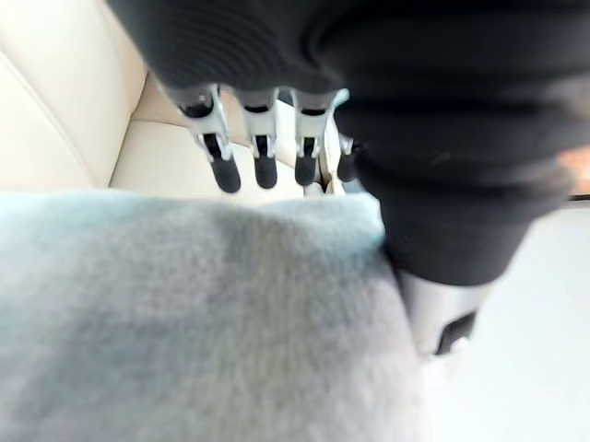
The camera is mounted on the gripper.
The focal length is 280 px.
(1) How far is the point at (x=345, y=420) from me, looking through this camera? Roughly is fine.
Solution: 6 centimetres
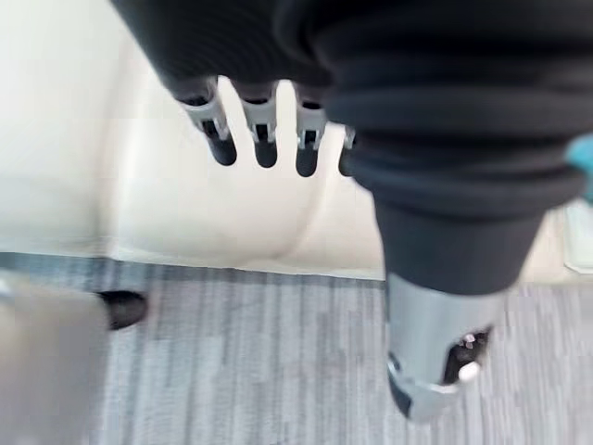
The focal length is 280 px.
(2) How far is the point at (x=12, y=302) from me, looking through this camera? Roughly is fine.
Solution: 20 centimetres
